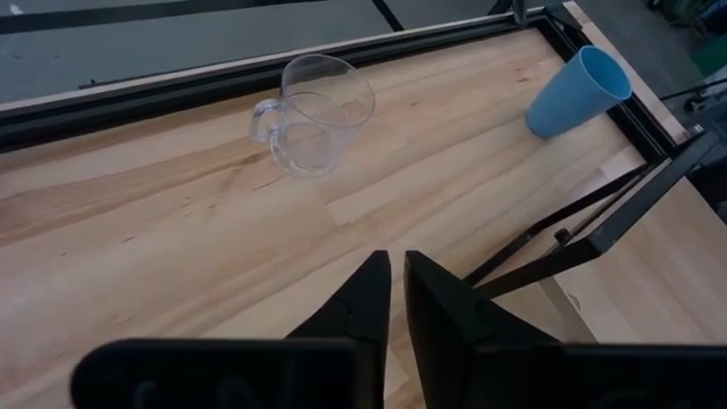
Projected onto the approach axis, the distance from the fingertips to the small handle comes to 17.4 cm.
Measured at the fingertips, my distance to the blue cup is 41.9 cm.
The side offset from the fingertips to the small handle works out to 8.0 cm to the left.
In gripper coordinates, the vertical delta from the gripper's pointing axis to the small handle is 3.5 cm up.
